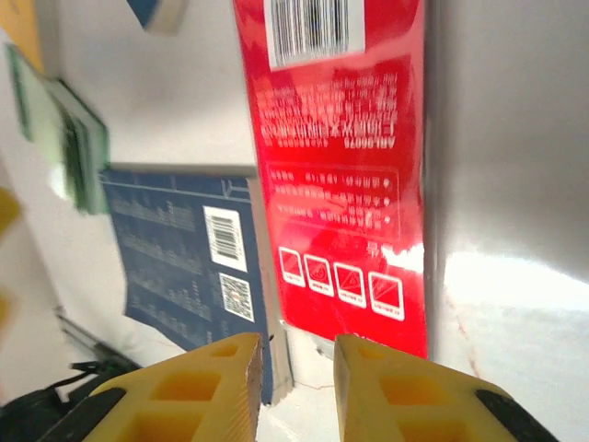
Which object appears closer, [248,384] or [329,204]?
[248,384]

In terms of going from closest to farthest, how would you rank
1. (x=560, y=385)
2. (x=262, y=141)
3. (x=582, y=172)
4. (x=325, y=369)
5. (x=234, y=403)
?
(x=234, y=403) → (x=582, y=172) → (x=560, y=385) → (x=262, y=141) → (x=325, y=369)

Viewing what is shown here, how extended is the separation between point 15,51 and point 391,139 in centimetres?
36.1

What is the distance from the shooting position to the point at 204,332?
23.7 cm

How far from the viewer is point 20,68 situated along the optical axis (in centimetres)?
31.6

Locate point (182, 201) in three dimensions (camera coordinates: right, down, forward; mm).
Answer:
(-63, -11, 209)

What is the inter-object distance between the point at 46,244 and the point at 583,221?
0.64 m

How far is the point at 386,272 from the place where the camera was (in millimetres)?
129

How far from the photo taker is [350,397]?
0.07m

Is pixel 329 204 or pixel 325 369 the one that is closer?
pixel 329 204

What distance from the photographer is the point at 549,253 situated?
3.88 inches

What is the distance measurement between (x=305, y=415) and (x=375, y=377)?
0.17 m

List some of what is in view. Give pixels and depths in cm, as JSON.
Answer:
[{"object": "green packet", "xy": [79, 157], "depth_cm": 27.4}, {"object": "red packet", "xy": [340, 184], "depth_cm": 12.9}]

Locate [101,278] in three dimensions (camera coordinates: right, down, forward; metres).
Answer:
(-0.214, 0.067, 0.404)

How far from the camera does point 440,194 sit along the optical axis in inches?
4.43

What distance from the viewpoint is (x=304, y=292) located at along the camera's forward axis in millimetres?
164

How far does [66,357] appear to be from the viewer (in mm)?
684

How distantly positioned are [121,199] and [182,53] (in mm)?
134
